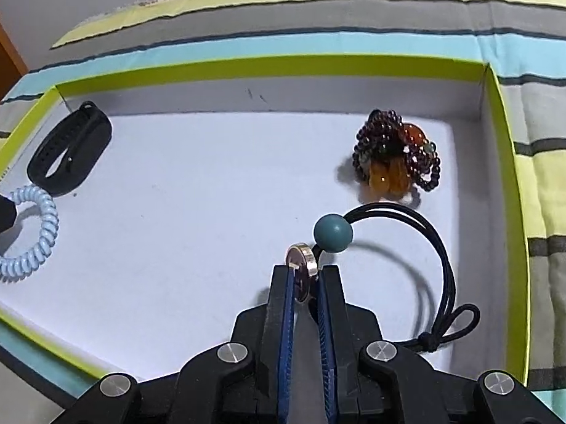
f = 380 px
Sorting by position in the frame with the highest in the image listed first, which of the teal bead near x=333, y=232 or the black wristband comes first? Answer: the black wristband
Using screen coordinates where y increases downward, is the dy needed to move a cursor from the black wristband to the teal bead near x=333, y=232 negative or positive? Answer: positive
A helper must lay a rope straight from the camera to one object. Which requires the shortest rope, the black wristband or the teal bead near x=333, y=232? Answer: the teal bead
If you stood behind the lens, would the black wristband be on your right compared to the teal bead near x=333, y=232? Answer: no
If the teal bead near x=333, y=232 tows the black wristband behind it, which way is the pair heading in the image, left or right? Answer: right
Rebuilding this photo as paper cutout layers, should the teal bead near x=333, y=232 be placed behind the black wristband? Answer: no
